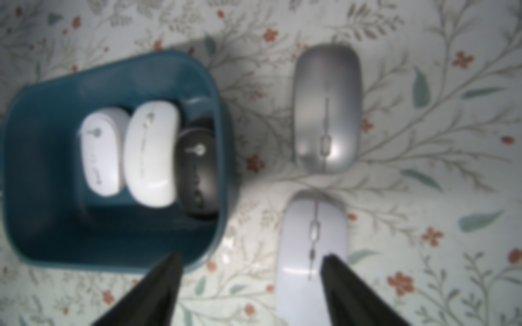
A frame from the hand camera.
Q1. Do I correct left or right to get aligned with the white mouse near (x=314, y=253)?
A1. right

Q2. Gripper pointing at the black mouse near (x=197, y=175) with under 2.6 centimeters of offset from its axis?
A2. No

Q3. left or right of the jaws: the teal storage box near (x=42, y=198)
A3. left

